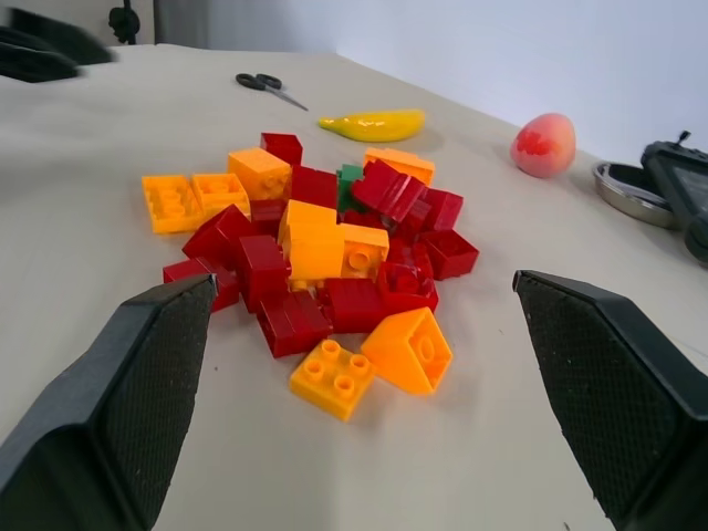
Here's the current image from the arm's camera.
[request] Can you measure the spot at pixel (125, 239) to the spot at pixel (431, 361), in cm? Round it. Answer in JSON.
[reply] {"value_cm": 20}
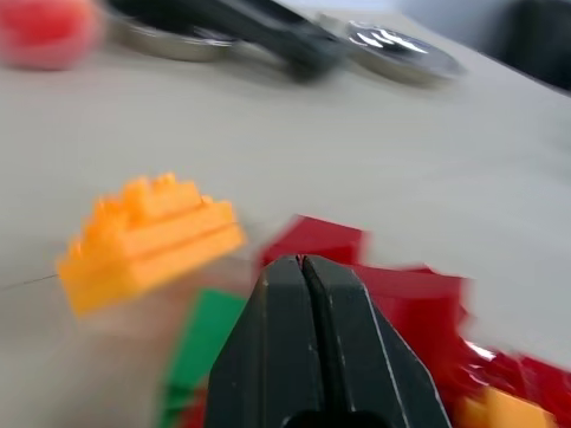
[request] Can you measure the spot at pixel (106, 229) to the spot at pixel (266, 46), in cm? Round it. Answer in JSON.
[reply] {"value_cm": 31}
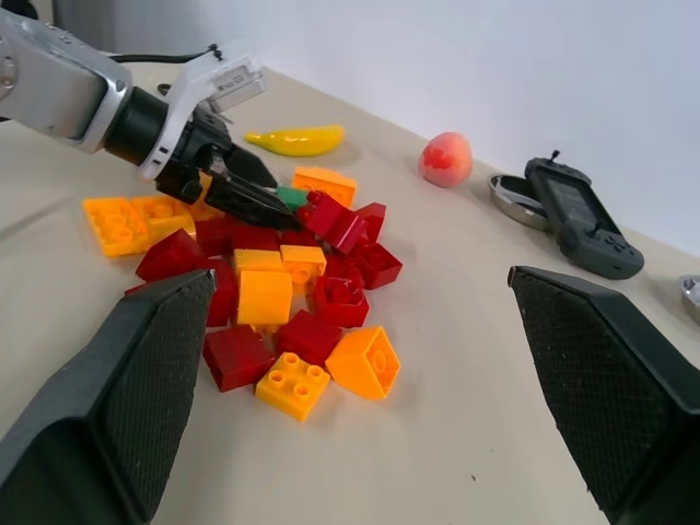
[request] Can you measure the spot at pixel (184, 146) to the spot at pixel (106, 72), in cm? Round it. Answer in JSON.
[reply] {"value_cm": 6}
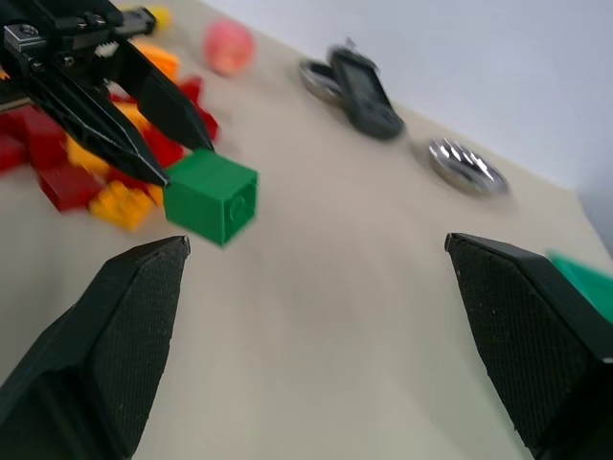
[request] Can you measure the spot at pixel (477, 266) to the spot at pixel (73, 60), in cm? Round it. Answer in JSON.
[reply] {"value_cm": 20}
